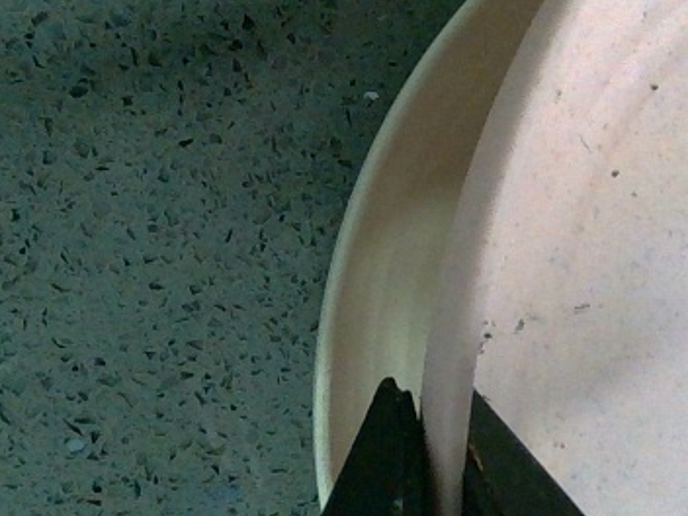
The difference in camera distance, the cream plate at 393,233 minus the spot at 522,425, is 24 millimetres.
The camera is separated from the spot at 507,501 by 77 millimetres.
The vector from the spot at 534,221 to the cream plate at 393,233 has a length of 33 millimetres.
